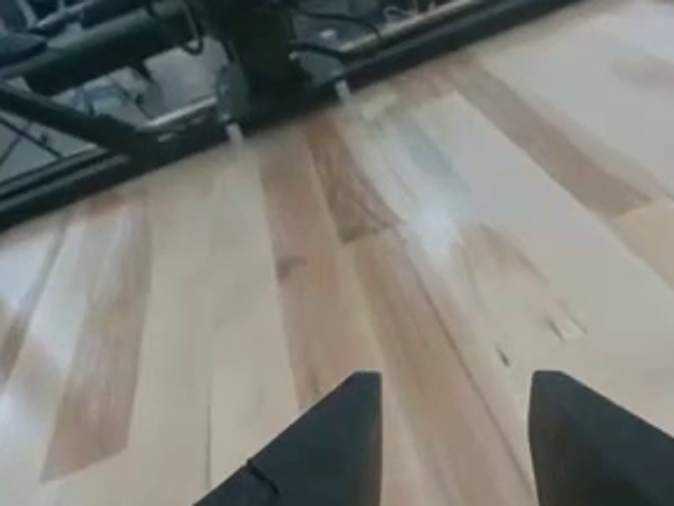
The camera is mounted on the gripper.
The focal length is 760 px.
**Question:** what depth is the spot at pixel (194, 143) at
Report lengths in centimetres. Use a full sentence.
**Answer:** The spot at pixel (194, 143) has a depth from the camera of 72.6 centimeters.

**Question:** Compare the spot at pixel (481, 234) with the spot at pixel (120, 40): which one is closer to the camera? Use a full sentence.
**Answer:** Checking the spot at pixel (481, 234) against the spot at pixel (120, 40), the one with less depth is the spot at pixel (481, 234).

**Question:** Quick one: depth of the spot at pixel (29, 467)? Report lengths in centimetres. Use a full sentence.
**Answer:** From the lens, the spot at pixel (29, 467) is about 39.0 centimeters away.

**Question:** Is the spot at pixel (94, 234) or is the spot at pixel (458, 227) the farther one from the camera? Use a full sentence.
**Answer:** Comparing the spot at pixel (458, 227) and the spot at pixel (94, 234), the more distant object is the spot at pixel (94, 234).

**Question:** does the camera sit more than 25 centimeters from the spot at pixel (194, 493)
(Y/N)
**Answer:** Y

**Question:** what is distance between the spot at pixel (29, 467) and the spot at pixel (120, 40)
Report lengths in centimetres. Use a full sentence.
**Answer:** The spot at pixel (120, 40) lies at a distance from the spot at pixel (29, 467) of about 91.3 centimeters.

